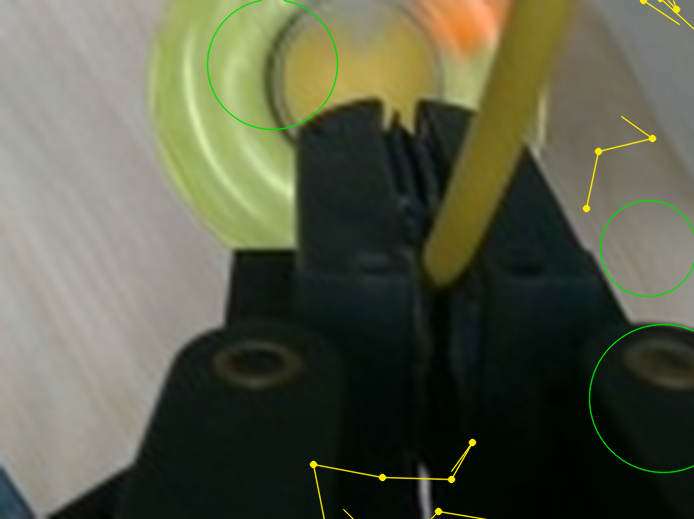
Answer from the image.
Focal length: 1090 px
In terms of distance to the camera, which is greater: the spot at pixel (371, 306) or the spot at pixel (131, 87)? the spot at pixel (131, 87)
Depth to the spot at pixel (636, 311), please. 40.6 centimetres
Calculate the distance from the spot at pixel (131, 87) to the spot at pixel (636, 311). 20.0 centimetres
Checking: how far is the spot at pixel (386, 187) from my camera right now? 10.2 centimetres
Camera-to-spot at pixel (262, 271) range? 9.8 centimetres
